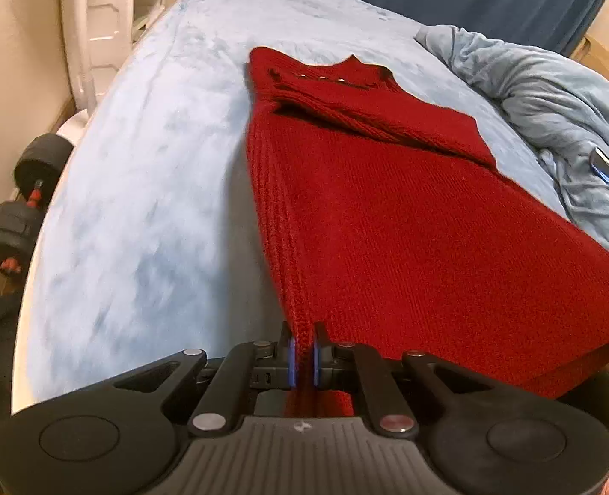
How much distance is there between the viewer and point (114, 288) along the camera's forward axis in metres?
0.236

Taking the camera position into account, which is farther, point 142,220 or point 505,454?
point 142,220

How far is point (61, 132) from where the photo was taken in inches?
30.15

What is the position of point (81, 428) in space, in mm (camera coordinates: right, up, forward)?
(-48, -38, 47)

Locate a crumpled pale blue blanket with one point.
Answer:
(562,107)

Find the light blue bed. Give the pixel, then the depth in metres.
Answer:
(143, 189), 0.297 metres

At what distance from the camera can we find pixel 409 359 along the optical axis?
91 mm

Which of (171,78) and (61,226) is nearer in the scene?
(61,226)

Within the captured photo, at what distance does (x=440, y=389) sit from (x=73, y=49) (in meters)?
1.139

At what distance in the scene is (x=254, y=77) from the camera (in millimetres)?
423

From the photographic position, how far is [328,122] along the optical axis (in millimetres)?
375

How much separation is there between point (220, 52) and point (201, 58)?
0.161 feet

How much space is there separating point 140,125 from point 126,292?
0.748 ft

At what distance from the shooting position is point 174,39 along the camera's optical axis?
0.483 metres

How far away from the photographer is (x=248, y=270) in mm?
282

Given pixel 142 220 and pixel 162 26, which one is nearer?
pixel 142 220

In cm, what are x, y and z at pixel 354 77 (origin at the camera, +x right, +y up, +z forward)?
(8.8, 30.4, 50.8)

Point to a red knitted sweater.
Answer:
(400, 206)

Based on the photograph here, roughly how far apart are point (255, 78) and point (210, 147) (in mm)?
153

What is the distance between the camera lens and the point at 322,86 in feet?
1.408
